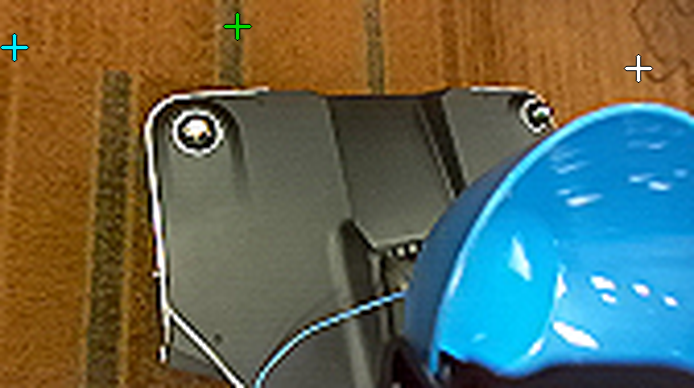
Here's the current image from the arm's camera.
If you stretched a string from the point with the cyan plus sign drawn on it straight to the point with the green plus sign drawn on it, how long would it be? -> approximately 37.7 centimeters
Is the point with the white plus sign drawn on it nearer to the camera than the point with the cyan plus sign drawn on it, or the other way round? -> the point with the cyan plus sign drawn on it
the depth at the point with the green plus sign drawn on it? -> approximately 77.5 centimeters
